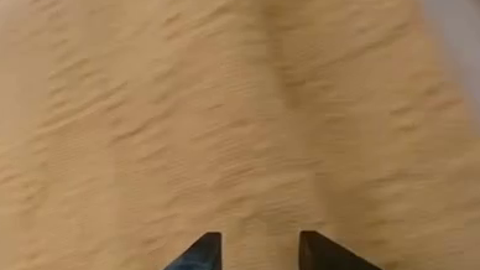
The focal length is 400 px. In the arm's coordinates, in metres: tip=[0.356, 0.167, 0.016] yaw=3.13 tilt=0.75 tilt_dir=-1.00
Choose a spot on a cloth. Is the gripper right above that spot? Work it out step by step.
Cloth: at (254, 243)
Spot straight below the gripper: (280, 253)
Offset right in the image: about -0.008 m
Offset up in the image: about 0.004 m
Image right, in the arm's axes = (cos(yaw), sin(yaw)) = (cos(3.13), sin(3.13)) = (-1.000, 0.012)
Image up, in the arm's axes = (-sin(yaw), cos(yaw)) = (-0.012, -1.000)
Move = offset right * image right + offset up * image up = -0.008 * (-1.000, 0.012) + 0.004 * (-0.012, -1.000) = (0.008, -0.004) m
Target = tip + move = (0.356, 0.167) + (0.008, -0.004) = (0.364, 0.163) m
Distance to move = sqrt(0.008^2 + (-0.004)^2) = 0.009 m
Lined up (within 0.02 m)? 0.009 < 0.02, so yes
